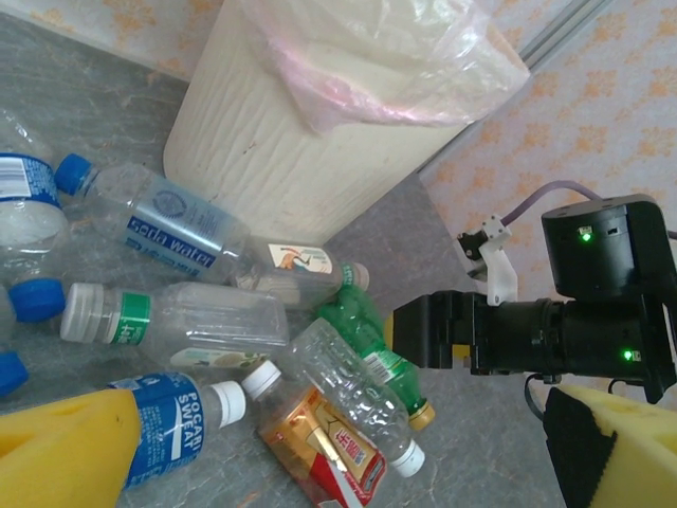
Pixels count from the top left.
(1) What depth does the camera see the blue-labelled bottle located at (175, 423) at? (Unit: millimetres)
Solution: ~250 millimetres
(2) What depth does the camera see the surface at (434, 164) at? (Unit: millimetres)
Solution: ~933 millimetres
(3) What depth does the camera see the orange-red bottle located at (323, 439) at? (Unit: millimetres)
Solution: ~312 millimetres
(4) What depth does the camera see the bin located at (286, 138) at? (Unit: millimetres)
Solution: ~334 millimetres
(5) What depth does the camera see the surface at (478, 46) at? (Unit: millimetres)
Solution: ~262 millimetres
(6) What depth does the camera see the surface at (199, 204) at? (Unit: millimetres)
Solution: ~369 millimetres
